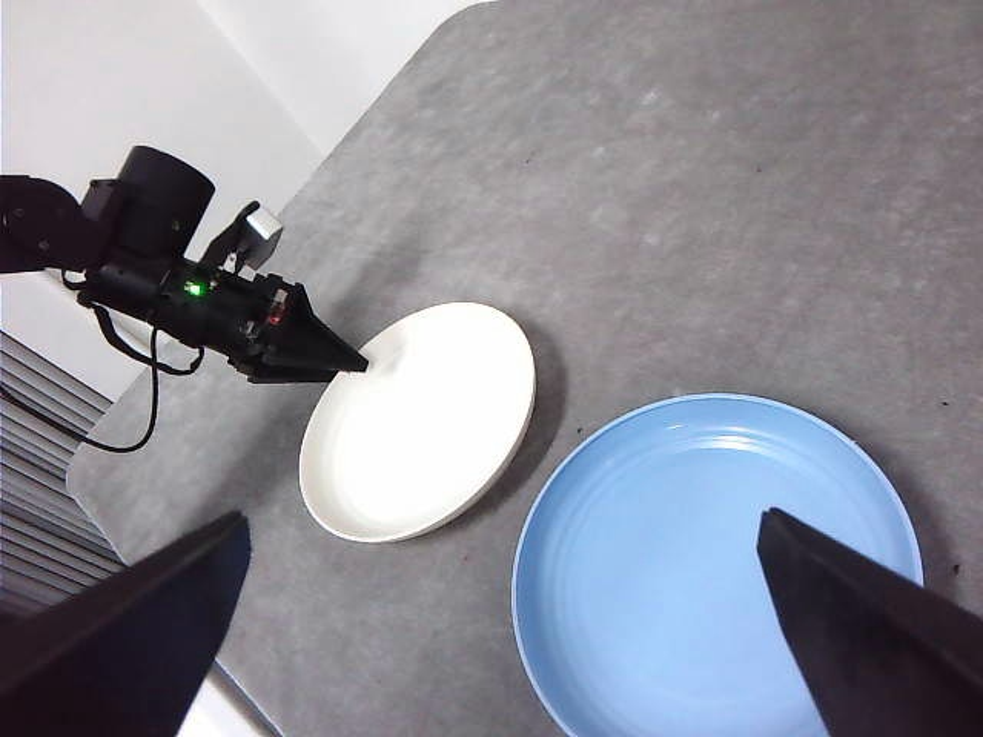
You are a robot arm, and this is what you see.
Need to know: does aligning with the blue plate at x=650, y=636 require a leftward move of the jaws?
No
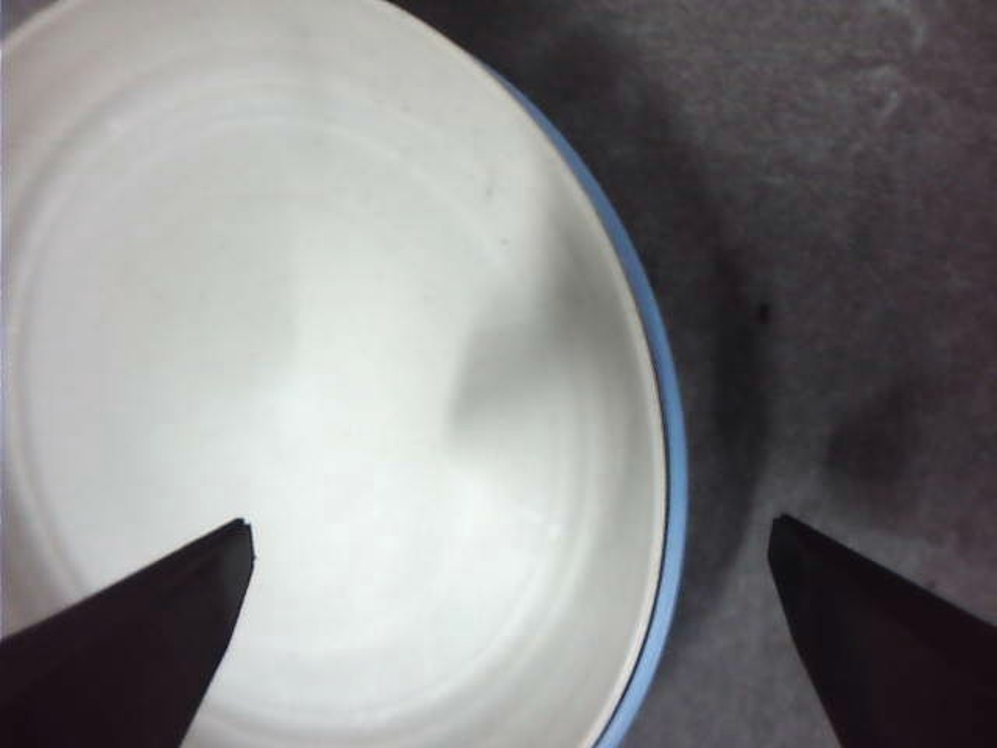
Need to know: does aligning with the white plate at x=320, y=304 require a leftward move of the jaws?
Yes
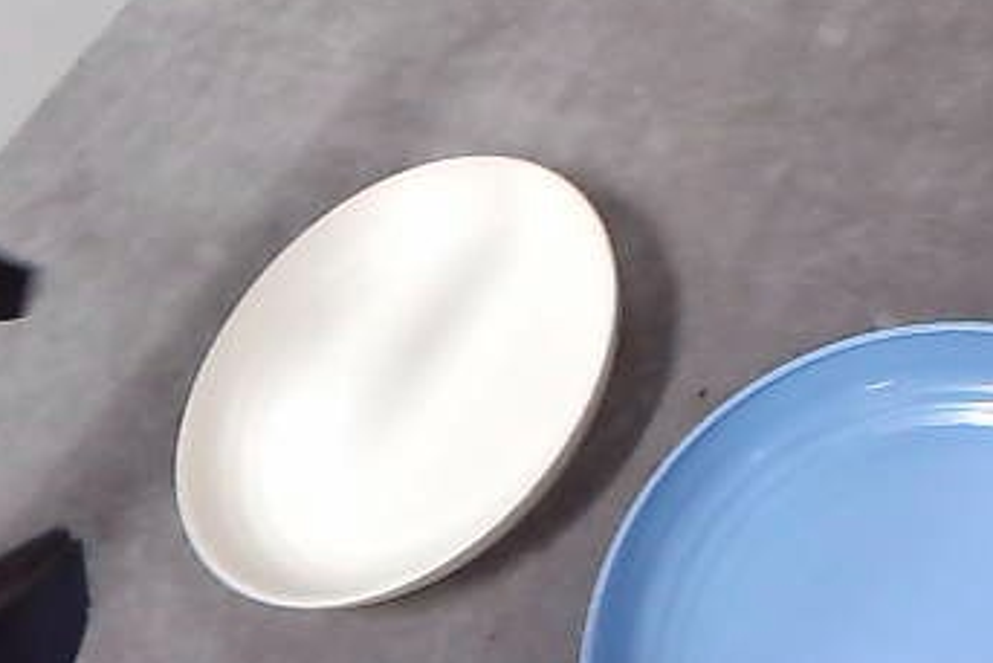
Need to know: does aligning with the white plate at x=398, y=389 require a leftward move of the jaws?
Yes
